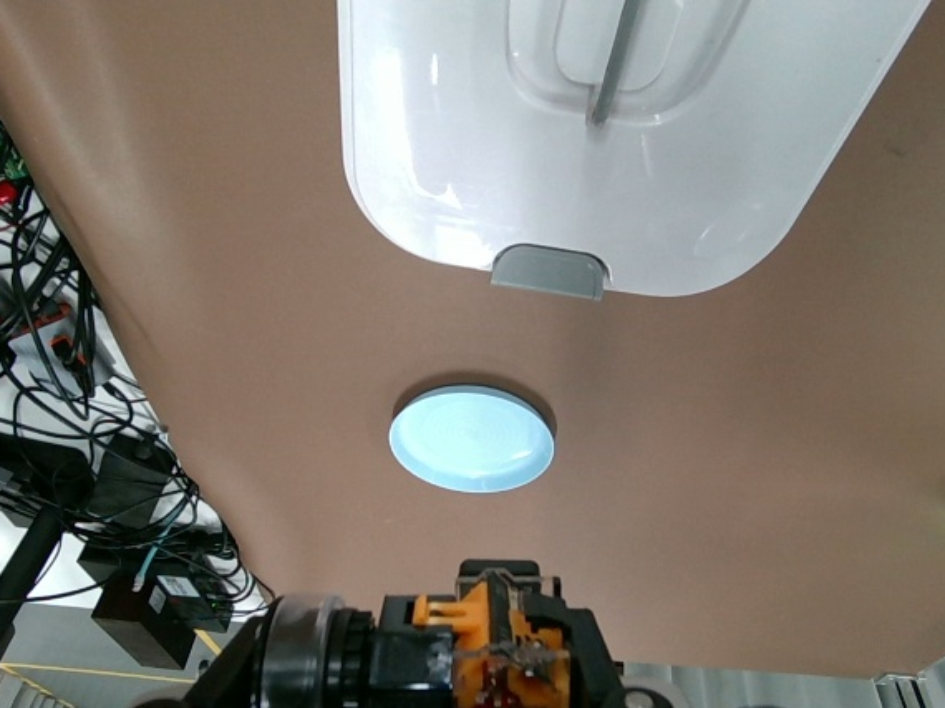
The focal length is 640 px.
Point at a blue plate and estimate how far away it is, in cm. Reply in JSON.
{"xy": [463, 438], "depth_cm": 72.3}
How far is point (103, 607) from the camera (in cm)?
101.3
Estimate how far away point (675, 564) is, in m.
0.901
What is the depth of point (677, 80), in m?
0.279
